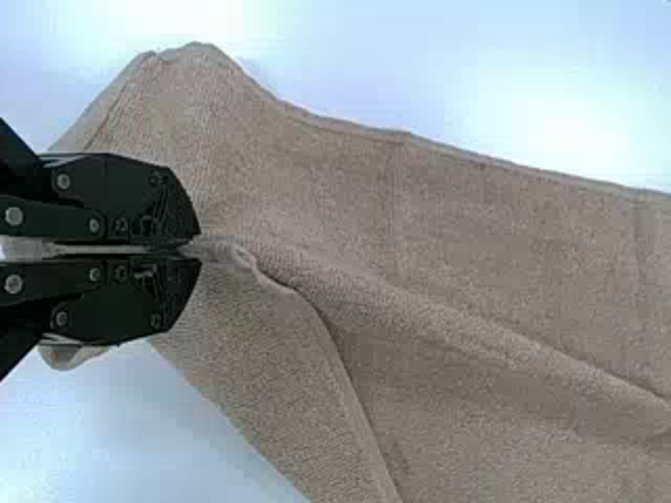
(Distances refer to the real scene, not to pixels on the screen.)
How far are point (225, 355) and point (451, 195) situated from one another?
0.572ft

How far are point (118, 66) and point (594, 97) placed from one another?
33.8 cm

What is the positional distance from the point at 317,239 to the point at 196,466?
14.2cm

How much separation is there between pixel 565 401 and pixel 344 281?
0.533ft

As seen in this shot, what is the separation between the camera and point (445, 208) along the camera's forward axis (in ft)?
0.980

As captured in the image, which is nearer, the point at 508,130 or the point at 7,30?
the point at 7,30

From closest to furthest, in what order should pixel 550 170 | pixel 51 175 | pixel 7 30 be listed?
1. pixel 51 175
2. pixel 7 30
3. pixel 550 170

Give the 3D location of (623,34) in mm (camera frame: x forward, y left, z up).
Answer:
(359, -236, 178)

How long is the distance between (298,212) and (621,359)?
233 mm

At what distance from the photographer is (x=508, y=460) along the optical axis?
277mm

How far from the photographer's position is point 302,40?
30.2 centimetres

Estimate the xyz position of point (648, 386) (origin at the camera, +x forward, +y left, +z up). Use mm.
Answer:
(291, -208, -90)

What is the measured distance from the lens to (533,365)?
0.280 metres

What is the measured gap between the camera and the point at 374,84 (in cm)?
30.7

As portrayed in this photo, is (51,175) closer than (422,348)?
Yes

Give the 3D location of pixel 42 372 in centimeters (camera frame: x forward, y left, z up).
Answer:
(24.0, 15.2, -6.3)

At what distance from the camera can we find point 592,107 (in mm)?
340

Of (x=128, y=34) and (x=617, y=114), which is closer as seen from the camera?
(x=128, y=34)

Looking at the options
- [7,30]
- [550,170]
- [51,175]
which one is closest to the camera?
[51,175]

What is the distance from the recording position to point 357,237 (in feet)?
0.938

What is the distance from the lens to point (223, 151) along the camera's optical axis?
0.276m

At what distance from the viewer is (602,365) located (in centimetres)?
29.0

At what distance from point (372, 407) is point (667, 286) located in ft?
0.738
